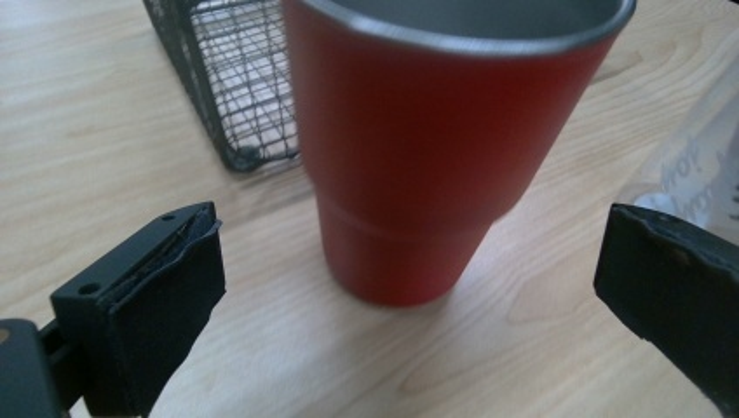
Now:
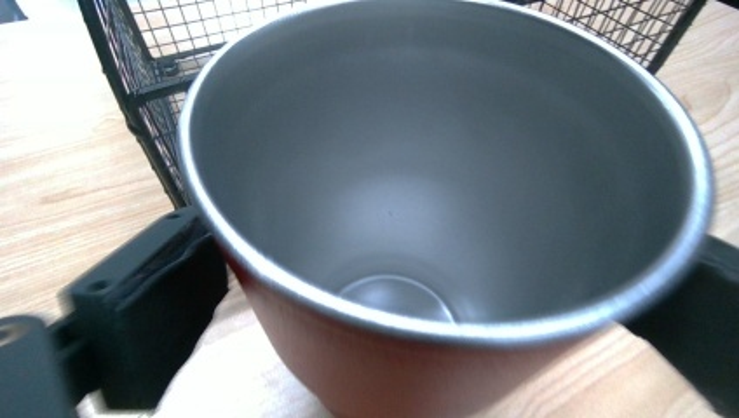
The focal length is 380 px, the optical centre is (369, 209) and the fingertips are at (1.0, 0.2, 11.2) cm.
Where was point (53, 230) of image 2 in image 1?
[82, 158]
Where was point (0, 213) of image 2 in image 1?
[28, 146]
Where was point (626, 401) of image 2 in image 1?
[589, 270]
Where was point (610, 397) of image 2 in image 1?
[577, 268]
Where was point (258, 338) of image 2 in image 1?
[277, 236]
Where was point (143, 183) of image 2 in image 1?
[162, 121]
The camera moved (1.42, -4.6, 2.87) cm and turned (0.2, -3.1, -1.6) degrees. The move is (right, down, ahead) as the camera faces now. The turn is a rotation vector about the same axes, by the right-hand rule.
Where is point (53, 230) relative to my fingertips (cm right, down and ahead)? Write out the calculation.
In image 1: (82, 158)
Lens distortion: small
With the camera's turn undone = (82, 158) rotated by (-0.2, 3.1, 1.6) degrees = (115, 154)
Parallax in y = 154 - 230 = -76 px
Pixels from centre = 154 - 209 = -55 px
Depth = (focal length * move down - pixels from centre * move ahead) / parallax = (380 * (-4.6) - (-55) * 2.87) / (-76) = (-1748 - (-157.85)) / (-76) = -1590.15 / (-76) = 20.9 cm
Right of the camera ≈ -17.6 cm
Down from the camera ≈ 1.2 cm
Offset = (right, down, depth) - fingertips = (-17.6, 1.2, 20.9) - (1.0, 0.2, 11.2) = (-18.6, 1.0, 9.7) cm
Between the fingers? no
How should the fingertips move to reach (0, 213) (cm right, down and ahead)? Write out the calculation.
In image 1: (28, 146)
Lens distortion: small
With the camera's turn undone = (28, 146) rotated by (-0.2, 3.1, 1.6) degrees = (65, 141)
Parallax in y = 141 - 213 = -72 px
Pixels from centre = 141 - 209 = -68 px
Depth = (focal length * move down - pixels from centre * move ahead) / parallax = (380 * (-4.6) - (-68) * 2.87) / (-72) = (-1748 - (-195.16)) / (-72) = -1552.84 / (-72) = 21.6 cm
Right of the camera ≈ -21.2 cm
Down from the camera ≈ 0.2 cm
Offset = (right, down, depth) - fingertips = (-21.2, 0.2, 21.6) - (1.0, 0.2, 11.2) = (-22.2, 0.0, 10.4) cm
Between the fingers? no
